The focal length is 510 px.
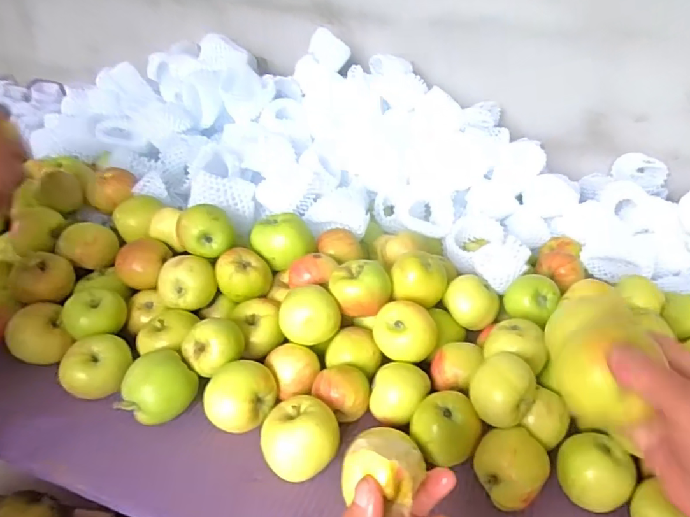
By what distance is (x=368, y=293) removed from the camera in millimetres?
535

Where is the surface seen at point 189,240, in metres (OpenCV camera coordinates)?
(-0.173, -0.020, 0.586)

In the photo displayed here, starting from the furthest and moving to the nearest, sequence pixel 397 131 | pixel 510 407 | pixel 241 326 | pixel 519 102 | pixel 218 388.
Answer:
pixel 519 102 → pixel 397 131 → pixel 241 326 → pixel 218 388 → pixel 510 407

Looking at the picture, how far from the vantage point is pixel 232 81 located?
2.652 ft

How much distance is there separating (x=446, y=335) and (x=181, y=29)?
0.954m

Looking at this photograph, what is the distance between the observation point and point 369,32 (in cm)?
94.8

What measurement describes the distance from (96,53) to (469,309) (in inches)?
52.27

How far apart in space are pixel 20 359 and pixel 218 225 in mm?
246

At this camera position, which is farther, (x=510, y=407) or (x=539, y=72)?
(x=539, y=72)

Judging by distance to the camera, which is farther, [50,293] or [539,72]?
[539,72]

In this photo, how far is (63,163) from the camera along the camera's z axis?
0.807 m

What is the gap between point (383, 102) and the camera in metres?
0.808

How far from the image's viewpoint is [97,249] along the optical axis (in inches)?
25.61

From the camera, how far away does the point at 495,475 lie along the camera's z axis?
16.46 inches

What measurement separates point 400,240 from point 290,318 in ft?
0.620

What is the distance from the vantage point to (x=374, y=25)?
36.93 inches

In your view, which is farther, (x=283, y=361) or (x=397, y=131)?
(x=397, y=131)

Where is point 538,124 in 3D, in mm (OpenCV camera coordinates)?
(355, -246, 902)

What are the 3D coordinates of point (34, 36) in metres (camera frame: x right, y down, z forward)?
(-0.774, -0.556, 1.337)

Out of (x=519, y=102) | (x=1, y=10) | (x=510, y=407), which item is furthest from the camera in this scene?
(x=1, y=10)

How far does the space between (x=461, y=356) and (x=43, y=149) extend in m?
0.806

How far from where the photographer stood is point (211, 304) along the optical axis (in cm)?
60.7

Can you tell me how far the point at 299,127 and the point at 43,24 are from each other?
0.910 meters
